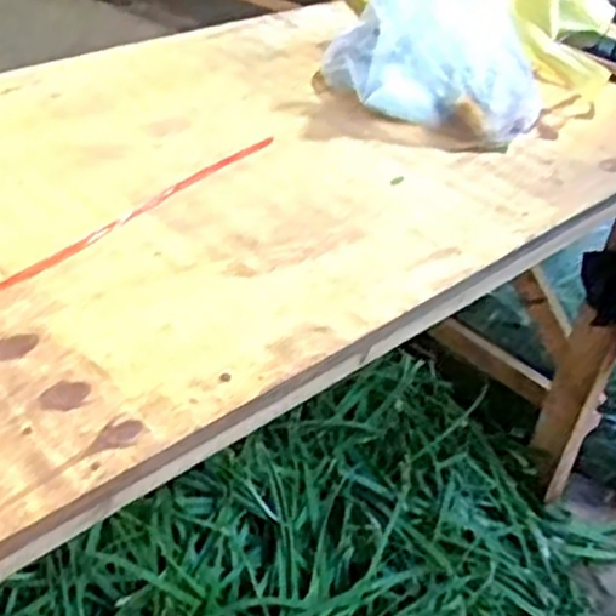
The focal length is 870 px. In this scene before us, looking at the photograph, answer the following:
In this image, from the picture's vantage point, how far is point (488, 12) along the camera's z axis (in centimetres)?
75.0

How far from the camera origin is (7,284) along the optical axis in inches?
20.33

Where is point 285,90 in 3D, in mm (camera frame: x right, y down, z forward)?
(-21, -201, 799)

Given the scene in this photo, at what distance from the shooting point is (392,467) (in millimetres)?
1113

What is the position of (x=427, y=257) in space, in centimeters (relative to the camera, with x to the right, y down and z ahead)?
(8.1, -3.4, 59.5)

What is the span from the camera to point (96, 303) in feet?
1.695

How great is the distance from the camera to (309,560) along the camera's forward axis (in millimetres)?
978

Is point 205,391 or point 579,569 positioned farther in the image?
point 579,569

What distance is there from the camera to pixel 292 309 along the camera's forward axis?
53.4 cm

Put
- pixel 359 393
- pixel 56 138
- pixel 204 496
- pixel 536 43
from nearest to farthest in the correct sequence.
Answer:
1. pixel 56 138
2. pixel 536 43
3. pixel 204 496
4. pixel 359 393

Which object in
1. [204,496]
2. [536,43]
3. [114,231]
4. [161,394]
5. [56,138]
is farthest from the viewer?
[204,496]

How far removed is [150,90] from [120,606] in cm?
50.8

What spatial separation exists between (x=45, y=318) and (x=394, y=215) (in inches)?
10.32

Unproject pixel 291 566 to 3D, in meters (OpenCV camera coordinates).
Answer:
(-0.018, 0.283, 0.967)

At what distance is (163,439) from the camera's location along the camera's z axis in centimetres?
43.8

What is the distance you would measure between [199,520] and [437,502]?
0.310m

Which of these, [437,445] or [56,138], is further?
[437,445]

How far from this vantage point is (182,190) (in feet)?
2.050

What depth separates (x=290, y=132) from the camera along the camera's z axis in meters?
0.713

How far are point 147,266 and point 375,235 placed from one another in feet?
0.526

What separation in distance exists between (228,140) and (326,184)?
10.0 cm

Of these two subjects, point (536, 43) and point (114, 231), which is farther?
point (536, 43)

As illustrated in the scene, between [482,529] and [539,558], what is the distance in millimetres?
91
